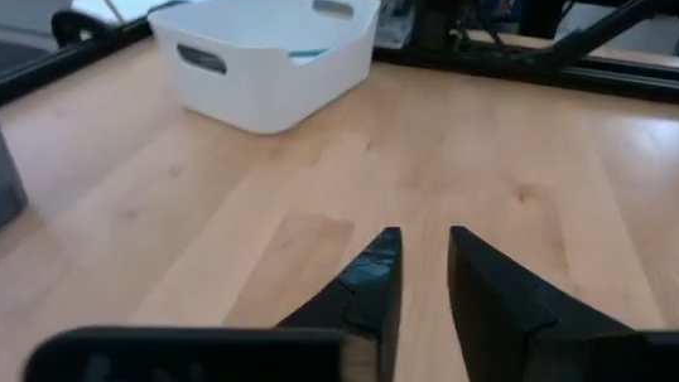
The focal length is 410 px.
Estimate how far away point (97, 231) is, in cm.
25.7
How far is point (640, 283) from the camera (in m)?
0.249
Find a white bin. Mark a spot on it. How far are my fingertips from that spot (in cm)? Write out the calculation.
Where the fingertips would meet: at (421, 250), depth ≈ 11.0 cm
White bin: at (279, 75), depth ≈ 32.7 cm
Forward = object depth - fingertip depth = 32.7 - 11.0 = 21.7 cm
Right of the fingertips ≈ -9.3 cm
Down from the fingertips ≈ -10.2 cm
Distance = √(forward² + right² + down²) = √(21.7² + (-9.3)² + (-10.2)²) = 25.7 cm
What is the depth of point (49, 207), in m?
0.272
